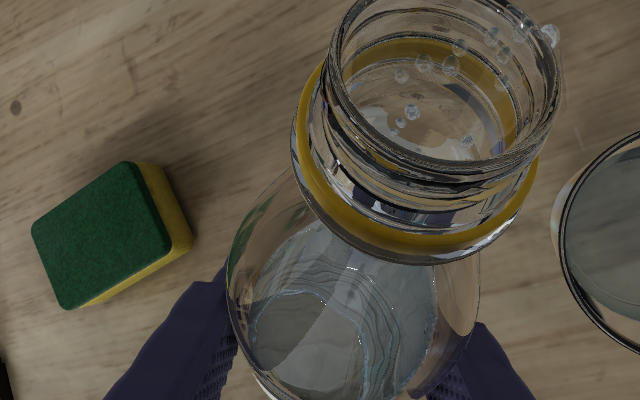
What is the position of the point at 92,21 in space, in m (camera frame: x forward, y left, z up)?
(0.356, 0.161, 0.126)

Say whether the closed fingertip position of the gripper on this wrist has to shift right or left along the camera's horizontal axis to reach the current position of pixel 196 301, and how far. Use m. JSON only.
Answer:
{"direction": "left", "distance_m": 0.041}

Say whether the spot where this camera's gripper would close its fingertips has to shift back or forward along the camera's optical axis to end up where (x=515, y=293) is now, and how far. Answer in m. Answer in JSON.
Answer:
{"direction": "forward", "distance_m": 0.057}

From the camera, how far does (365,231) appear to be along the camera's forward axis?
5.7 centimetres

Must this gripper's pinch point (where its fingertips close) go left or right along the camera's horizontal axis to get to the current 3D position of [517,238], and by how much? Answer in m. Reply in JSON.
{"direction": "right", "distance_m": 0.097}

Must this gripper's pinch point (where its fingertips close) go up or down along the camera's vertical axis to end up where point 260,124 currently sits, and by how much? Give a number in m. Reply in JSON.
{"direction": "up", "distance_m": 0.081}

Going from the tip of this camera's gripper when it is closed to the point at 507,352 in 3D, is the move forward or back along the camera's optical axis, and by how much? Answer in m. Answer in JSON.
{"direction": "forward", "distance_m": 0.058}

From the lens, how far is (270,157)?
309mm

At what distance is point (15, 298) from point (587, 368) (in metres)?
0.390

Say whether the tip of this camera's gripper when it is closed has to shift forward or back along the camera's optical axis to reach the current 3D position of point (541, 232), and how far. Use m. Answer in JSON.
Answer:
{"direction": "forward", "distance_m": 0.052}

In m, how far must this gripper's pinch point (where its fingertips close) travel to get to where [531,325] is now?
0.121

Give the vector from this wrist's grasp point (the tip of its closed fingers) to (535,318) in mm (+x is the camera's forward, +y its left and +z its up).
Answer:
(54, -105, -27)

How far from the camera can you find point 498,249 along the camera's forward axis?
26.5 cm

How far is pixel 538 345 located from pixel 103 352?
0.285 m

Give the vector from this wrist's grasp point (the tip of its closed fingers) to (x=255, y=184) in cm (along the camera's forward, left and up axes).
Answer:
(10.8, 4.6, 4.4)

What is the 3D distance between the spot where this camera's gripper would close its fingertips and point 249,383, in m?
0.146

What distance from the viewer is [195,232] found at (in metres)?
0.329

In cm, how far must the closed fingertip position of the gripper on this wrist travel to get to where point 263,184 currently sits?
12.2

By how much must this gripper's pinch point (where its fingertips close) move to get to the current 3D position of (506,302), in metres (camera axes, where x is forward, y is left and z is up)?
(0.058, -0.092, -0.019)
